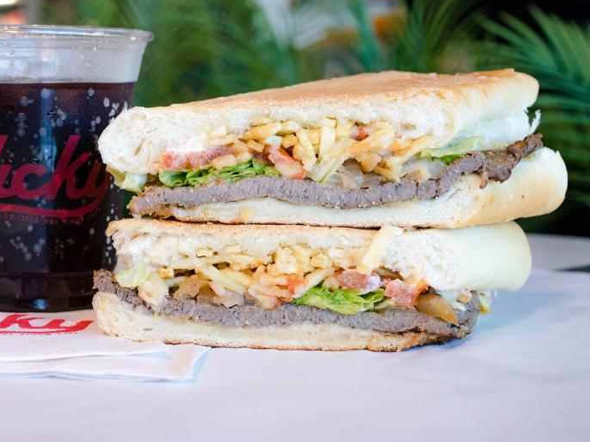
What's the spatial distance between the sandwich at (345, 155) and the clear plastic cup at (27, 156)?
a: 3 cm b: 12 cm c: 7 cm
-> b
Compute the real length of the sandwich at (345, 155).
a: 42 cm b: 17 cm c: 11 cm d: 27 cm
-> b
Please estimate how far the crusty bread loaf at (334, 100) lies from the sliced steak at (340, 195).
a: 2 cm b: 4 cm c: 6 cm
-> b
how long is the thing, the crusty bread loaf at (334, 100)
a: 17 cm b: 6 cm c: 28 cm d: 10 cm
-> a
